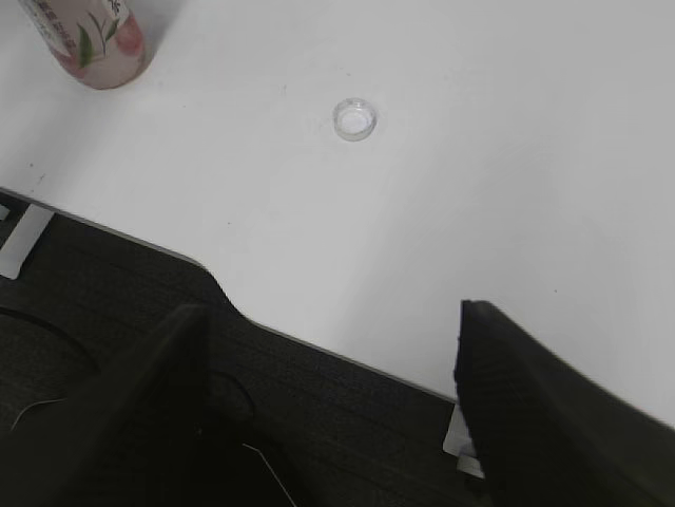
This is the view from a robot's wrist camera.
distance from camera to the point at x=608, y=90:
38 centimeters
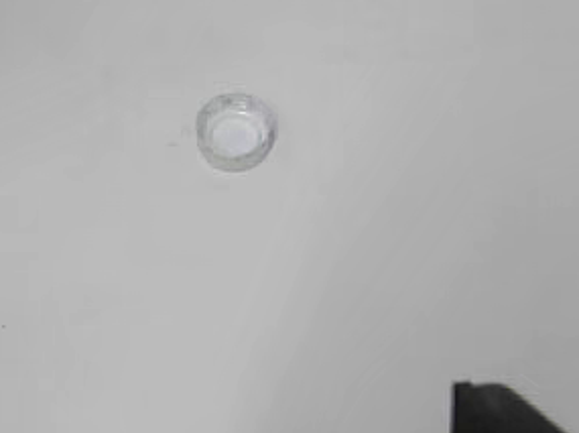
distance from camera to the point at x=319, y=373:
35 centimeters
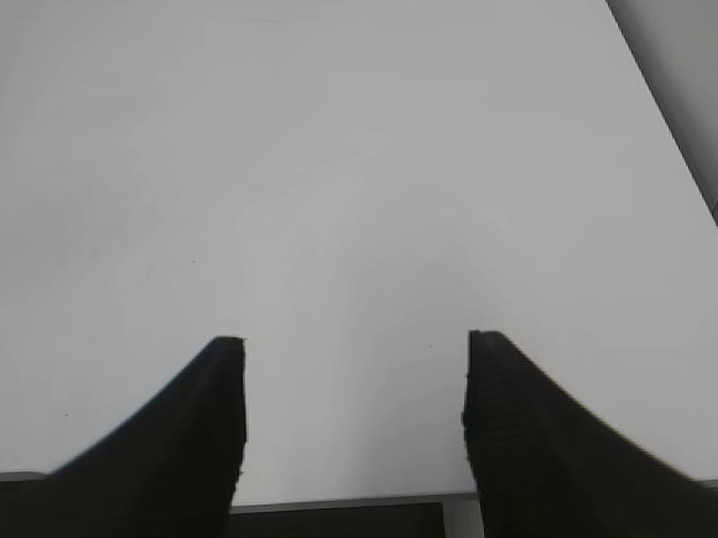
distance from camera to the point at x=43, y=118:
50 centimeters
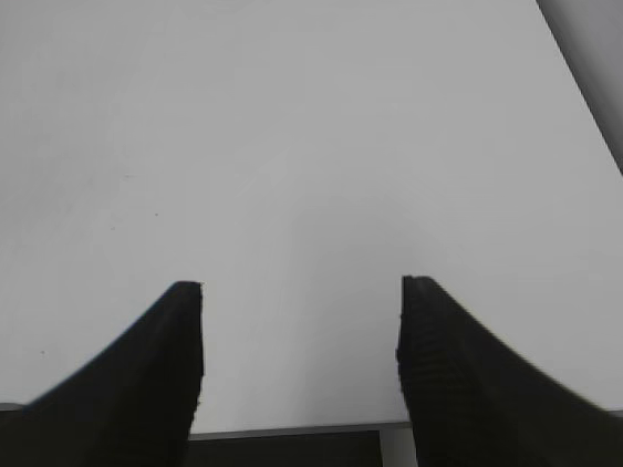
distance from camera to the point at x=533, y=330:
36 centimeters
